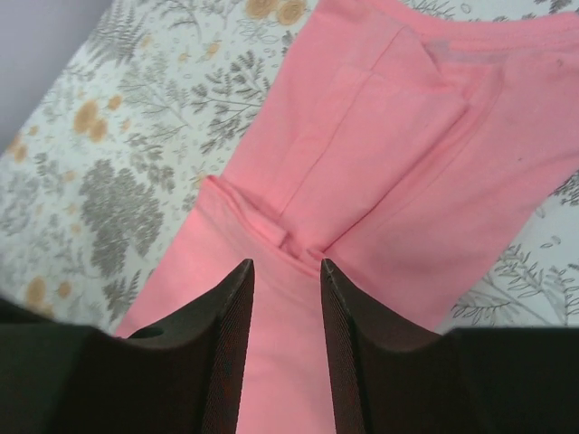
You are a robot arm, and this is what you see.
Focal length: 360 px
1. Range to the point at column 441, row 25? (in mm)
249
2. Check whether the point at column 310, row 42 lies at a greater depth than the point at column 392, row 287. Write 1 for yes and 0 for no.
1
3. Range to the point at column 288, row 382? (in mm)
242
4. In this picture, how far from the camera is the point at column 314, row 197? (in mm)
264
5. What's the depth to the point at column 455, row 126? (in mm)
229
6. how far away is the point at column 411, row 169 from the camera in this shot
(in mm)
237
